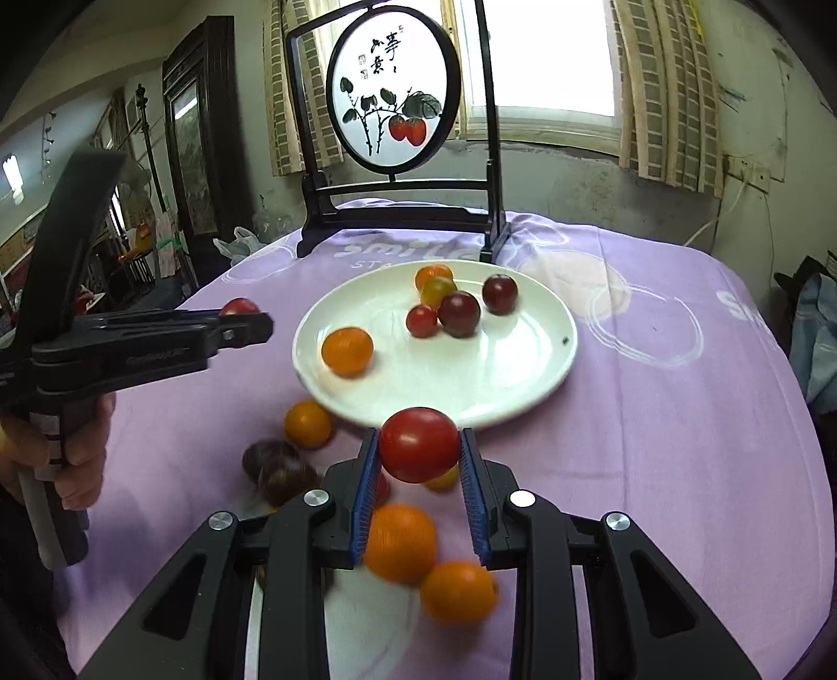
Question: Quick one: is the red tomato at [419, 440] closer to the lens than the white plate at [484, 378], or farther?
Answer: Closer.

Question: When the white plate at [484, 378] is moved over to the big mandarin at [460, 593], does it end up farther from the camera or closer to it?
Answer: Closer.

Question: vertically in the picture, does the big mandarin go down or up to reach the red tomato at [419, 440]?
Answer: Up.

